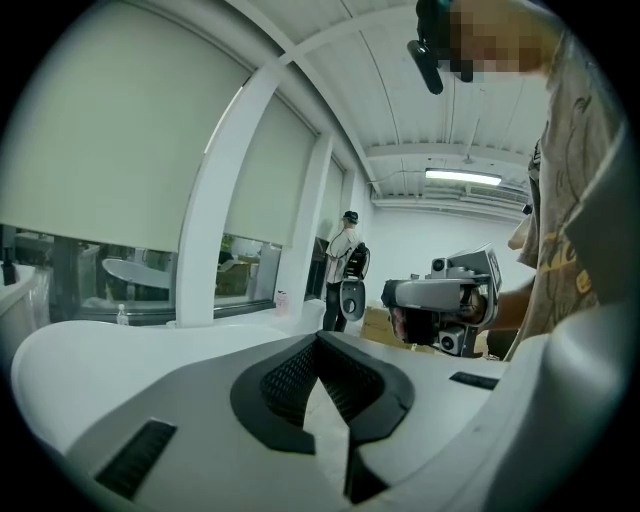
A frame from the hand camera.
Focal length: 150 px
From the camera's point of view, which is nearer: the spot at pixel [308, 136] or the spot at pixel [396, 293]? spot at pixel [396, 293]
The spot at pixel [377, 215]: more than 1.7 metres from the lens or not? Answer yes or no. yes
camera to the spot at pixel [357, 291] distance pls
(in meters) 1.57
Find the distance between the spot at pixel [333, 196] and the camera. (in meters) 2.08
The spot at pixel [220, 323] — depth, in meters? 0.98
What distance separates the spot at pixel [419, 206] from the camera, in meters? 2.75
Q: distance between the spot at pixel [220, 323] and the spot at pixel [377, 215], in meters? 3.60
